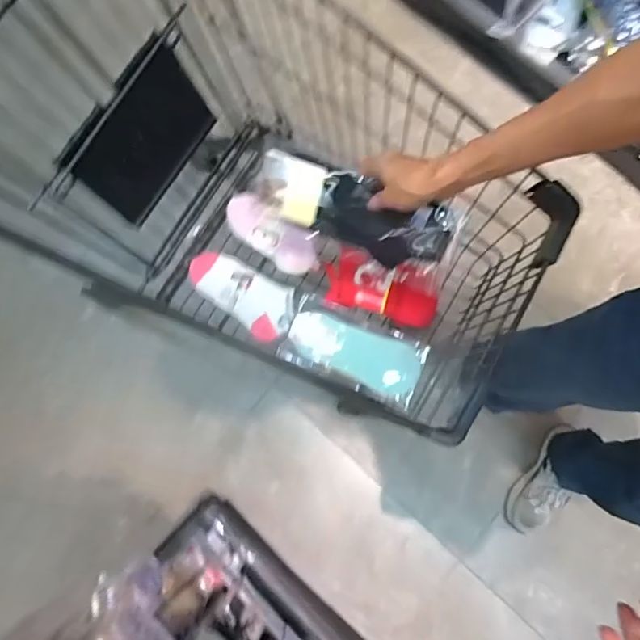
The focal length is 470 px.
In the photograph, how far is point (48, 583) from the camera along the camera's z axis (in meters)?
1.04

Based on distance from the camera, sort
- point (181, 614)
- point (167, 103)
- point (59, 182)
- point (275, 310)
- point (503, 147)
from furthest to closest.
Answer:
point (181, 614)
point (275, 310)
point (167, 103)
point (59, 182)
point (503, 147)

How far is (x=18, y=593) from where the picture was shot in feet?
3.35

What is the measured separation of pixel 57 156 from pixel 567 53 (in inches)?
46.78

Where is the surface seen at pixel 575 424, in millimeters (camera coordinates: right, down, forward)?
(603, 247, 1119)

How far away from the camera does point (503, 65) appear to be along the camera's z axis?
4.195 ft

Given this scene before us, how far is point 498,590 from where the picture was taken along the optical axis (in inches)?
44.10

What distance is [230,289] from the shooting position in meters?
0.80

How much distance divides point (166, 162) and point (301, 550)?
916 millimetres

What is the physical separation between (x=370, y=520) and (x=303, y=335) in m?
0.63

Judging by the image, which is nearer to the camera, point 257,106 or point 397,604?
point 257,106

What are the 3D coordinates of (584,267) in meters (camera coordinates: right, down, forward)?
(0.699, -0.138, 1.253)

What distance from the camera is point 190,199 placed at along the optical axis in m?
0.83

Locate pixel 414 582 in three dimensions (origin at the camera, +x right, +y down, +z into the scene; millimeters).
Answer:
(227, 626, 1132)

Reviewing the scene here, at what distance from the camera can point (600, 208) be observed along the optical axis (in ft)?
4.17

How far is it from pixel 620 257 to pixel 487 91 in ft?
1.94

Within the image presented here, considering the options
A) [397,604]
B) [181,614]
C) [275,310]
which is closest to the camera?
[275,310]

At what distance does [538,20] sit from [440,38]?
0.27 meters

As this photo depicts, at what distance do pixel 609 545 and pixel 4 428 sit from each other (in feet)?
5.03

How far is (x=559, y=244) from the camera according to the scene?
0.52 m

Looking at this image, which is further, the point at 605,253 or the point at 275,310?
the point at 605,253

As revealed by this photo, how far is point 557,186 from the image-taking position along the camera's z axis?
524 millimetres
